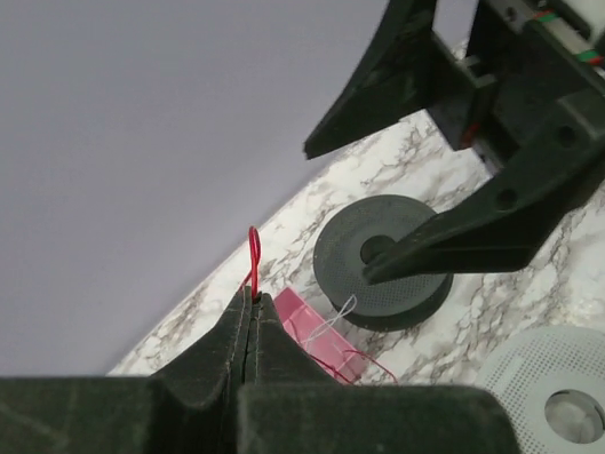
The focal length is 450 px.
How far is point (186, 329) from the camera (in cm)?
79.3
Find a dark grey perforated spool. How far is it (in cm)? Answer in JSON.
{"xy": [396, 304], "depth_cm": 60.2}
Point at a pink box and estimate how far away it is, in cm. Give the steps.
Position in the image: (301, 320)
Opposite edges: (275, 297), (358, 376)
Size in the image = √((358 − 275)² + (376 − 297)²) = 115 px
Actual size ≈ 16.4 cm
Distance from the camera = focal length × actual size ÷ size in the image = 450 × 16.4 ÷ 115 = 64.2 cm
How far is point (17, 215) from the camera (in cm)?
57.3
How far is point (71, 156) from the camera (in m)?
0.573
